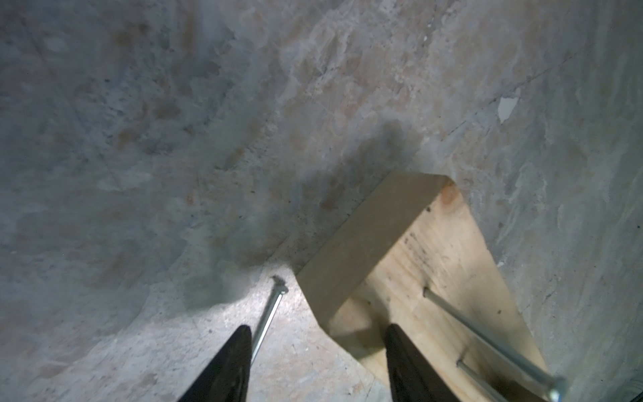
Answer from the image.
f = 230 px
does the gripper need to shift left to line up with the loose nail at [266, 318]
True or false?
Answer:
True.
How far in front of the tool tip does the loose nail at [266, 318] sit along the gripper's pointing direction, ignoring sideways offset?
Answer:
Approximately 1.8 centimetres.
